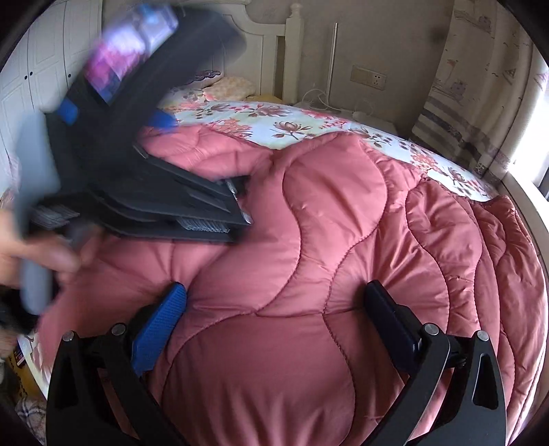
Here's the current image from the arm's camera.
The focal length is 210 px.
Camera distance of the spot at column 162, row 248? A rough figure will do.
Along the camera's viewing axis, the spot at column 162, row 248 is 10cm out.
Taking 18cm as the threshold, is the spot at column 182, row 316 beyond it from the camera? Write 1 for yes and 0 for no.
0
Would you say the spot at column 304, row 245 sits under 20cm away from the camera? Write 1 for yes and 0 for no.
1
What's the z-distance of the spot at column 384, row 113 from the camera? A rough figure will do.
The camera is separated from the spot at column 384, row 113 by 85cm.
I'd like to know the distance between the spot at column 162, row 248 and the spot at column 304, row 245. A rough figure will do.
The real-world distance between the spot at column 162, row 248 and the spot at column 304, row 245 is approximately 8cm.
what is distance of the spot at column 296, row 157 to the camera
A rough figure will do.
The spot at column 296, row 157 appears at a camera distance of 16cm.
